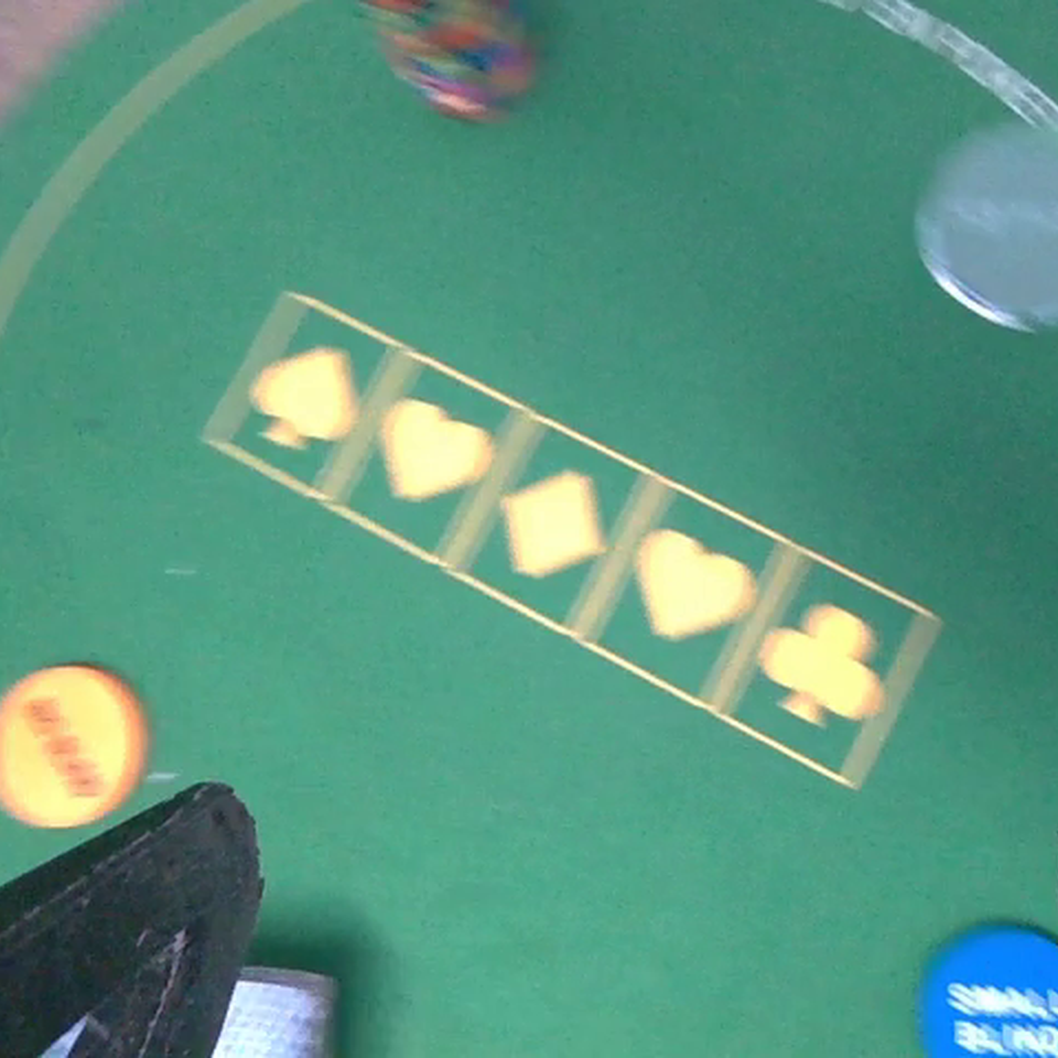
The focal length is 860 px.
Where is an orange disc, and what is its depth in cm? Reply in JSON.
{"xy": [65, 737], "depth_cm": 26.5}
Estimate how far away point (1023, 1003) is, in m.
0.231
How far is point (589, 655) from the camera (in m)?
0.257
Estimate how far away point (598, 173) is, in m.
0.276
